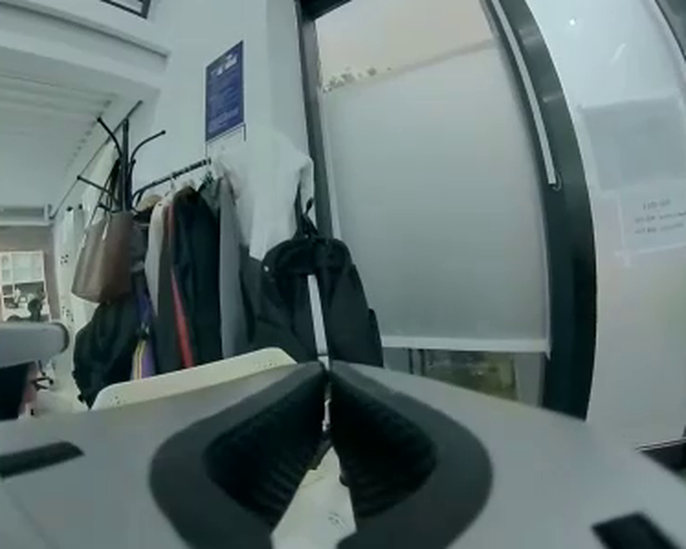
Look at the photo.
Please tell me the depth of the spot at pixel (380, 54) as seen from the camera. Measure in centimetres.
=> roughly 104.7 cm
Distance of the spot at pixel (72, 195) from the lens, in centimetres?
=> roughly 278.9 cm
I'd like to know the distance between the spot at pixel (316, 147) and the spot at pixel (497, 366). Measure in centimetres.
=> roughly 127.8 cm
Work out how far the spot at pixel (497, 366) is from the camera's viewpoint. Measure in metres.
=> roughly 1.127 m
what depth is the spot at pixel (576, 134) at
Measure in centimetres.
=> roughly 72.3 cm
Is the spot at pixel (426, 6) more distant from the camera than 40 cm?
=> yes
